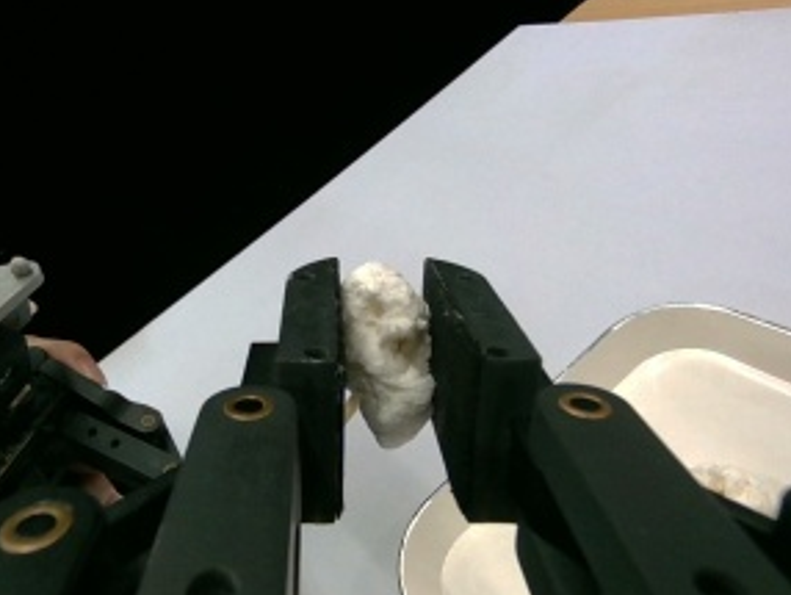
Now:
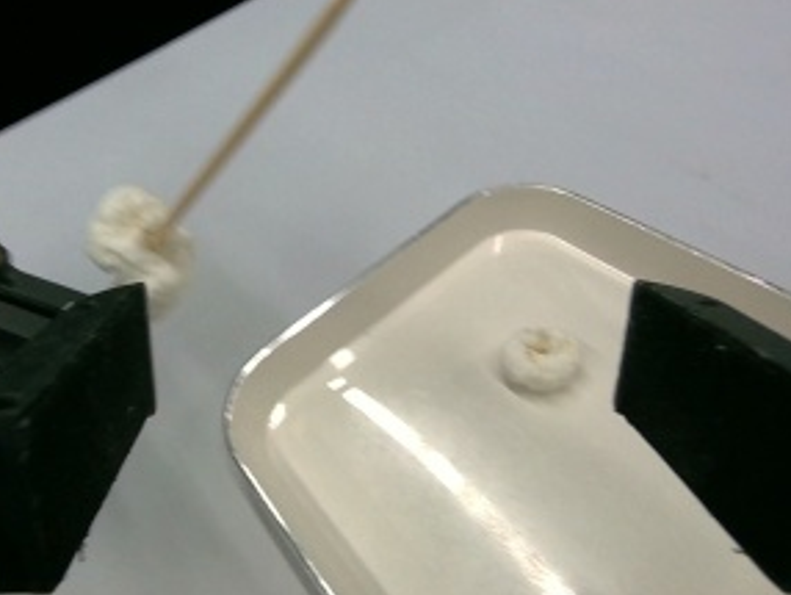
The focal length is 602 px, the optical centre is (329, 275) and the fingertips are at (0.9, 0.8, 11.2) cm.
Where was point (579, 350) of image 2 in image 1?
[764, 491]
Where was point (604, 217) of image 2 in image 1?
[769, 332]
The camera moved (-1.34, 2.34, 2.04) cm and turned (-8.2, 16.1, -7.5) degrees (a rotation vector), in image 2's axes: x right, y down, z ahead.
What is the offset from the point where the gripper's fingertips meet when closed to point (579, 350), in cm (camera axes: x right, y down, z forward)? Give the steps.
In image 1: (764, 491)
Lens distortion: small
With the camera's turn undone = (764, 491) rotated by (8.2, -16.1, 7.5) degrees = (514, 411)
Shift in x = 514 − 579 = -65 px
Pixels from centre = 514 − 329 = 185 px
Depth = (focal length × move right − pixels from centre × move ahead) / shift = (602 × (-1.34) − 185 × 2.04) / (-65) = (-806.68 − 377.4) / (-65) = -1184.08 / (-65) = 18.2 cm
Right of the camera = (x − centre x) × depth / focal length = (579 − 329) × 18.2 / 602 = 7.6 cm
Down from the camera = (y − centre y) × depth / focal length = (350 − 275) × 18.2 / 602 = 2.3 cm
From the fingertips = (right, down, depth) − fingertips = (7.6, 2.3, 18.2) − (0.9, 0.8, 11.2) = (6.7, 1.5, 7.0) cm
If I closed now, would that point be between the fingertips? no
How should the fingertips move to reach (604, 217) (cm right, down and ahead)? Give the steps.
In image 1: (769, 332)
Lens distortion: small
With the camera's turn undone = (769, 332) rotated by (8.2, -16.1, 7.5) degrees = (543, 282)
Shift in y = 282 − 217 = 65 px
Pixels from centre = 282 − 275 = 7 px
Depth = (focal length × move down − pixels from centre × move ahead) / shift = (602 × 2.34 − 7 × 2.04) / 65 = (1408.68 − 14.28) / 65 = 1394.4 / 65 = 21.5 cm
Right of the camera = (x − centre x) × depth / focal length = (604 − 329) × 21.5 / 602 = 9.8 cm
Down from the camera = (y − centre y) × depth / focal length = (217 − 275) × 21.5 / 602 = -2.1 cm
From the fingertips = (right, down, depth) − fingertips = (9.8, -2.1, 21.5) − (0.9, 0.8, 11.2) = (8.9, -2.9, 10.3) cm
If I closed now, would that point be between the fingertips? no
